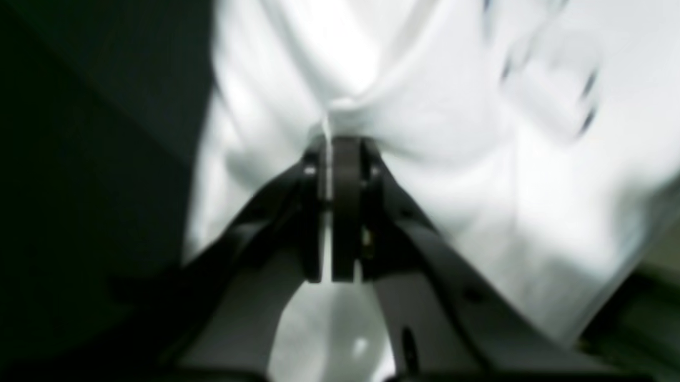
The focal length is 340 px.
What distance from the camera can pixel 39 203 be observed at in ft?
0.512

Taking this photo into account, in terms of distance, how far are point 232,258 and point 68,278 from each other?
0.141m

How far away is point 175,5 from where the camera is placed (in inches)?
5.74

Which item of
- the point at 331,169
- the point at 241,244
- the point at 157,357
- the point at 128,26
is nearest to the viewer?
the point at 157,357

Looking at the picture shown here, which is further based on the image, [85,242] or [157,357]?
[85,242]

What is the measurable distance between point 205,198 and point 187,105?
42mm

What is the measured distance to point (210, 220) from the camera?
151 millimetres

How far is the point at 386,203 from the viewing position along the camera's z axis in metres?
0.090

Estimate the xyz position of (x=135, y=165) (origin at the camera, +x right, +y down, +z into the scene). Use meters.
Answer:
(-0.093, -0.012, 0.152)

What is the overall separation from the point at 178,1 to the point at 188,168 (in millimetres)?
73

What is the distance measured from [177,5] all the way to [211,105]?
0.046m

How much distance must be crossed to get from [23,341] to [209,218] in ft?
0.373

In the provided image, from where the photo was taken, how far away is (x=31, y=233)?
0.517 ft

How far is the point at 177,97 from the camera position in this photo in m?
0.149

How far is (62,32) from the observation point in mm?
149

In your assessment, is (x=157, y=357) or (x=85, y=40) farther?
(x=85, y=40)

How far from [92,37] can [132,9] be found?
0.022 metres

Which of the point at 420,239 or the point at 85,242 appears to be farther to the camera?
the point at 85,242

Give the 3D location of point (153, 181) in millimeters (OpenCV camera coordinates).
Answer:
(-84, -4, 153)

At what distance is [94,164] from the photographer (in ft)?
0.503

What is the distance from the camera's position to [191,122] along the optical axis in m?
0.150

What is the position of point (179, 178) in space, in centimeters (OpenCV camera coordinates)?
(-7.2, -0.6, 15.2)

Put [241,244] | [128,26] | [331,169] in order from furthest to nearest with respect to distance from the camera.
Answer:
[128,26] > [331,169] > [241,244]
